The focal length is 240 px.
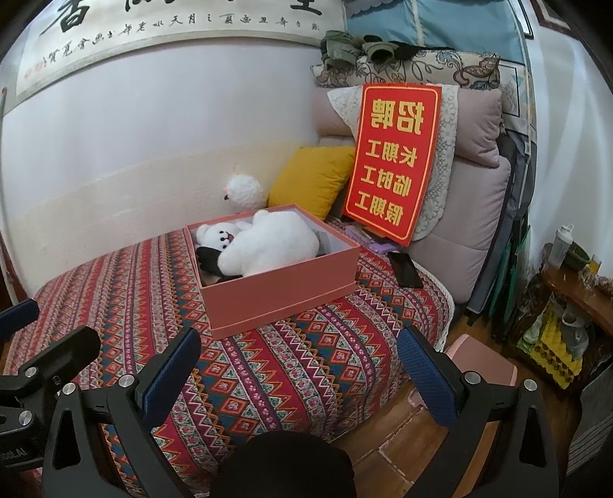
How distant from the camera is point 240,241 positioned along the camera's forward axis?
462 mm

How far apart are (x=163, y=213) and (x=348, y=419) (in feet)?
3.178

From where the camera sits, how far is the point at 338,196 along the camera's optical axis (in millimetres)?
991

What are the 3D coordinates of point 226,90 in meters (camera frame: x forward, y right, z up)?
(0.813, -0.324, 0.671)

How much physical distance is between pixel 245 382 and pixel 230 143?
0.909 metres

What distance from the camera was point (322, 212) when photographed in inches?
35.31

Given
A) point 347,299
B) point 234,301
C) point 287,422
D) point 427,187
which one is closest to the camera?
point 287,422

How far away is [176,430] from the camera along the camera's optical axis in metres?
0.256

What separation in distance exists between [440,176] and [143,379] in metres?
0.733

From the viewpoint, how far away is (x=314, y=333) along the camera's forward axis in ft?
1.500

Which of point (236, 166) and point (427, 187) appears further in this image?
point (236, 166)

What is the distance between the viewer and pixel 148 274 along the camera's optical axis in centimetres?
63.3

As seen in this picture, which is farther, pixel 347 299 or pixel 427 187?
pixel 427 187

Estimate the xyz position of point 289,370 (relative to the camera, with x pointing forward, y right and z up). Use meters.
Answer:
(0.388, -0.029, -0.214)

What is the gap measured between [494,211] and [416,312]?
35.3cm

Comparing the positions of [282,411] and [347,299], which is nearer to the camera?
[282,411]

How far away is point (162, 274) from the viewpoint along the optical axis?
0.633 metres

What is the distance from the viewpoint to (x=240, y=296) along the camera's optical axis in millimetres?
420

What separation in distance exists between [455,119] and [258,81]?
2.669 ft

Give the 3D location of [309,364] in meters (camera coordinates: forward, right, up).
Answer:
(0.400, 0.007, -0.207)

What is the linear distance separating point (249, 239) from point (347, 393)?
0.351 meters

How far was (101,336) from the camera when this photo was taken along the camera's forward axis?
15.36 inches

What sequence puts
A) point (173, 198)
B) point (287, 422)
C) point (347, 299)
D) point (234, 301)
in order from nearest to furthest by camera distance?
point (287, 422), point (234, 301), point (347, 299), point (173, 198)
